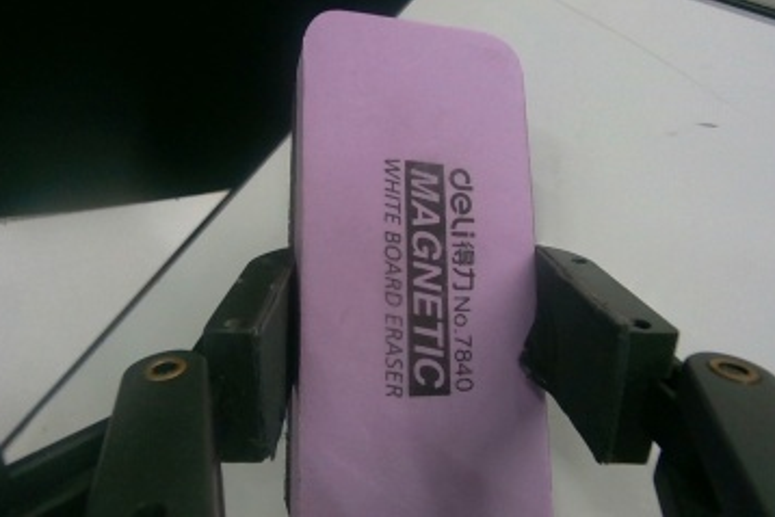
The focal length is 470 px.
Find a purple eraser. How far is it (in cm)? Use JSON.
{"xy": [421, 409], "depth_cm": 8.4}
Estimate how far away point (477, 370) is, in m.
0.087
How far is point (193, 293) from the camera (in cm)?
16.7
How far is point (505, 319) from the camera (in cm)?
8.9
